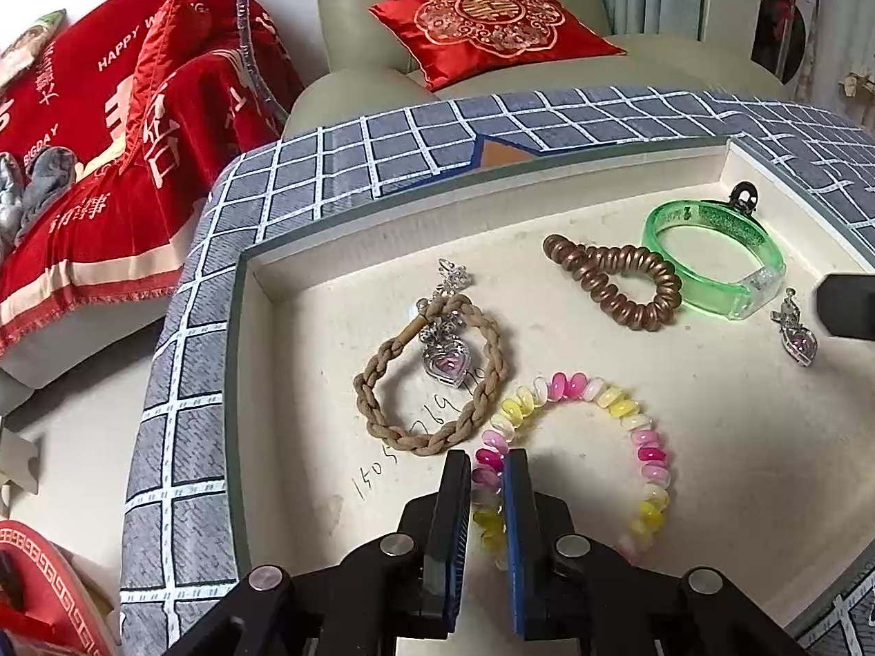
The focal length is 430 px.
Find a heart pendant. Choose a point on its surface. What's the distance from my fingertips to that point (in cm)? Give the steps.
Where the fingertips would meet: pixel (488, 464), depth: about 13.1 cm
Heart pendant: pixel (447, 362), depth: about 15.7 cm
Ahead = object depth - fingertip depth = 15.7 - 13.1 = 2.6 cm
Right of the fingertips: about -1.5 cm
Down from the fingertips: about -3.1 cm
Total distance = sqrt(ahead^2 + right^2 + down^2) = sqrt(2.6^2 + (-1.5)^2 + (-3.1)^2) = 4.3 cm
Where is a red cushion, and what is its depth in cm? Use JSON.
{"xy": [463, 29], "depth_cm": 64.8}
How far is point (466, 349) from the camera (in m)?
0.160
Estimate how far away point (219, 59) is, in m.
0.514
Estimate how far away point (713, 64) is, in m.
0.663
